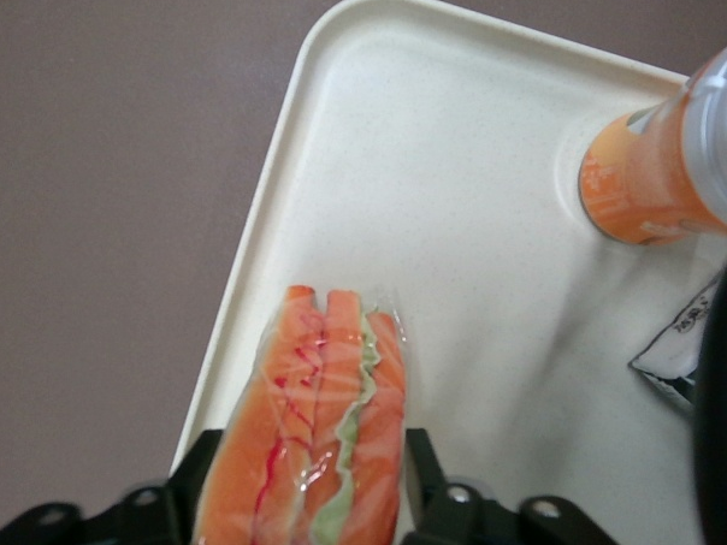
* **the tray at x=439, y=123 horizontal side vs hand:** Right
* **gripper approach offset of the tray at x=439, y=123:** 4.3 cm
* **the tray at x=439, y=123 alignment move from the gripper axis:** Right by 4.6 cm / up by 11.3 cm
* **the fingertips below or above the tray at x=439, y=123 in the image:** Below
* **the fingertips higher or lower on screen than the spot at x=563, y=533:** Higher
